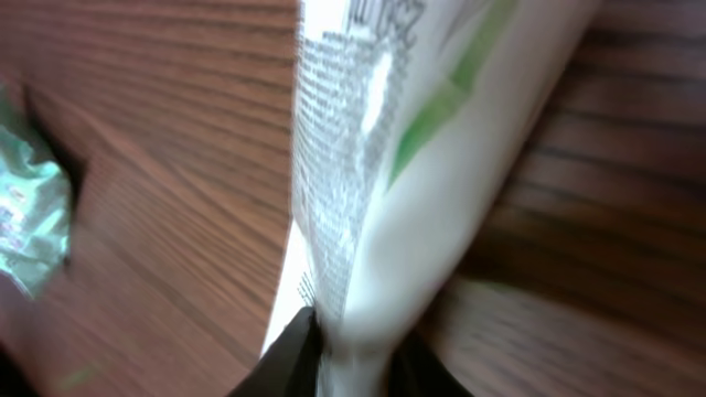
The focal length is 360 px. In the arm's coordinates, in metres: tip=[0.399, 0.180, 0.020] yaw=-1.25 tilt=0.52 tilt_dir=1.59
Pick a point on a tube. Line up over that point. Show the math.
Tube: pixel (427, 75)
Going straight down, the gripper lands at: (349, 328)
Error right in the picture ≈ 0.014 m
Error up in the picture ≈ 0.063 m
Picture right, in the arm's axes = (cos(yaw), sin(yaw)) = (cos(-1.25), sin(-1.25)) = (0.315, -0.949)
Picture up, in the arm's axes = (-sin(yaw), cos(yaw)) = (0.949, 0.315)
Move = error right · picture right + error up · picture up = 0.014 · (0.315, -0.949) + 0.063 · (0.949, 0.315) = (0.064, 0.007) m
Target = tip + move = (0.399, 0.180) + (0.064, 0.007) = (0.463, 0.187) m
Distance to move = √(0.064² + 0.007²) = 0.064 m
Lined up to begin with (within 0.02 m)? 0.064 ≥ 0.02, so no
